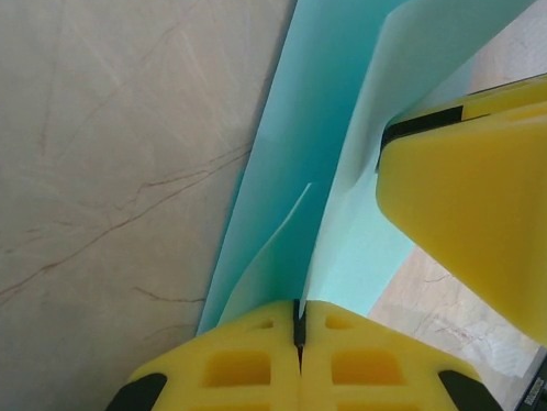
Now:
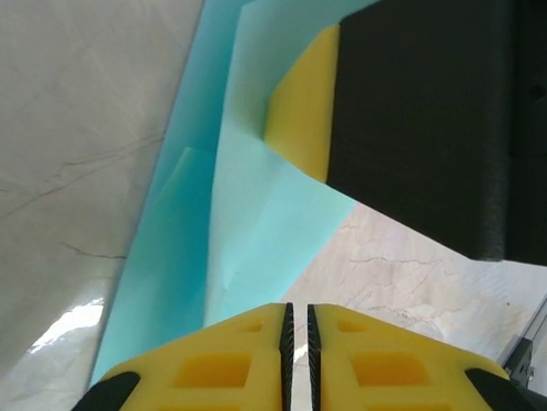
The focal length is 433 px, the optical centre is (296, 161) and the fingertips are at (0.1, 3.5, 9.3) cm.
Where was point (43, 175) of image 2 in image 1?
[116, 201]
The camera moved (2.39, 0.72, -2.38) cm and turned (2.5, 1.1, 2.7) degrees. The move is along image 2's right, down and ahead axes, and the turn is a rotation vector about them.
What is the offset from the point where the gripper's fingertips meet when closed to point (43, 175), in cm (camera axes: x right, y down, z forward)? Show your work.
Same point in image 1: (116, 201)
Lens distortion: small
Corrected for the turn = (116, 201) rotated by (-2.5, -1.1, -2.7) degrees = (108, 229)
Disparity in x = 108 - 43 = 65 px
Pixels from centre = 108 - 296 = -188 px
Depth = (focal length * move right - pixels from centre * move ahead) / disparity = (433 * 2.39 - (-188) * (-2.38)) / 65 = (1034.87 - 447.44) / 65 = 587.43 / 65 = 9.0 cm
Right of the camera = (x - centre x) * depth / focal length = (43 - 296) * 9.0 / 433 = -5.3 cm
Down from the camera = (y - centre y) * depth / focal length = (175 - 161) * 9.0 / 433 = 0.3 cm
Offset = (right, down, depth) - fingertips = (-5.3, 0.3, 9.0) - (0.1, 3.5, 9.3) = (-5.4, -3.2, -0.3) cm
Is that point where the fingertips would close? no
